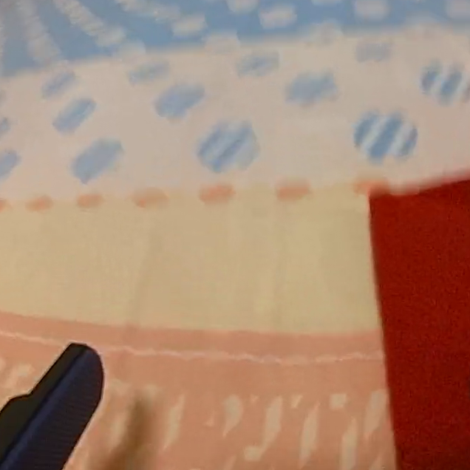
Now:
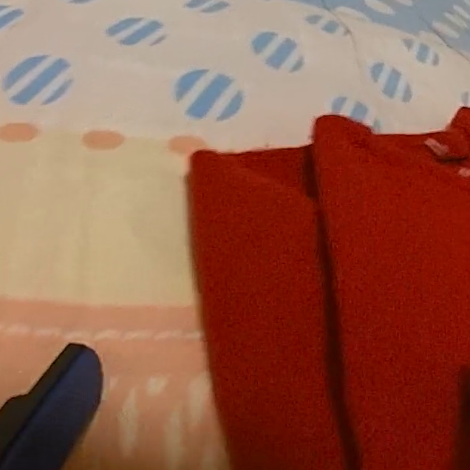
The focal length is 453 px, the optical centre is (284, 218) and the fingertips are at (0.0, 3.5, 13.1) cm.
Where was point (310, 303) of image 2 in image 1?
out of view
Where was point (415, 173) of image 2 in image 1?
out of view
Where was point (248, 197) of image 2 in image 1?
[423, 225]
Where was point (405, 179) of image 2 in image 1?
out of view
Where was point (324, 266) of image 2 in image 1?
out of view
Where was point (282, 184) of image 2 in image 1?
[456, 208]
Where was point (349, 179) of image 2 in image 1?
out of view
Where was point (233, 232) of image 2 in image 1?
[410, 259]
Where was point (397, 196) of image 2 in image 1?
out of view
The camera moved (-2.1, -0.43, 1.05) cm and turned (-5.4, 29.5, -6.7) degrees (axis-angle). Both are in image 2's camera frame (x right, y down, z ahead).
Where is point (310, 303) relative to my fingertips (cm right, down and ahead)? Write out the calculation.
Same point in image 1: out of view, so can't triangulate
Estimated depth: about 13.1 cm
Right of the camera = (x - centre x) * depth / focal length = (310 - 284) * 13.1 / 453 = 0.8 cm
Down from the camera = (y - centre y) * depth / focal length = (303 - 218) * 13.1 / 453 = 2.5 cm
Offset = (right, down, depth) - fingertips = (0.8, 2.5, 13.1) - (0.0, 3.5, 13.1) = (0.8, -1.0, 0.0) cm
Between the fingers? yes
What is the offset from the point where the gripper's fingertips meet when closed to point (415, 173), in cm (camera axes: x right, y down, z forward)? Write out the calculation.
Same point in image 1: out of view, so can't triangulate
Estimated depth: about 18.4 cm
Right of the camera: about 5.5 cm
Down from the camera: about -1.9 cm
Offset = (right, down, depth) - fingertips = (5.5, -1.9, 18.4) - (0.0, 3.5, 13.1) = (5.5, -5.4, 5.3) cm
Between the fingers? no
